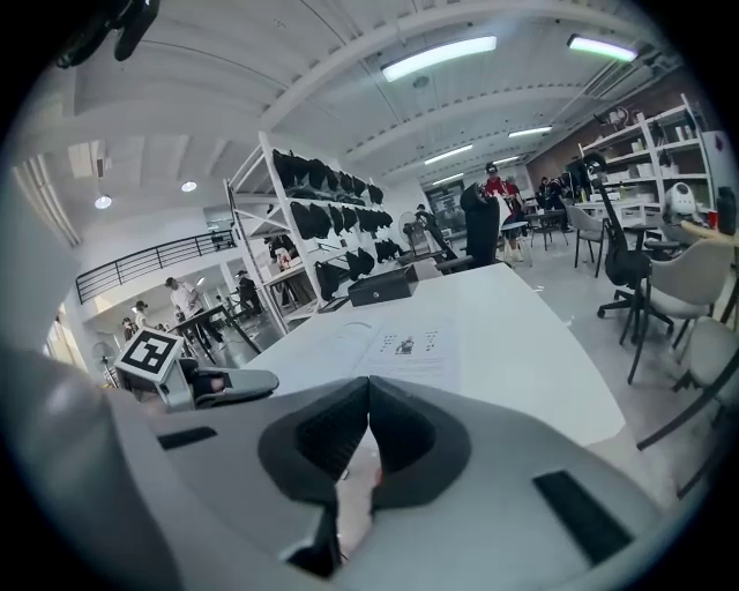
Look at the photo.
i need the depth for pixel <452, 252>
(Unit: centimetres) 137.1 centimetres.
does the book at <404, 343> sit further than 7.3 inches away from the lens Yes.
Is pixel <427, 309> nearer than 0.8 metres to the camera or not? Yes.
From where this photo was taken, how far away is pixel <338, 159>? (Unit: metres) 2.752 metres.
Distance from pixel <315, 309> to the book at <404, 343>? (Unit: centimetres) 93.8 centimetres.
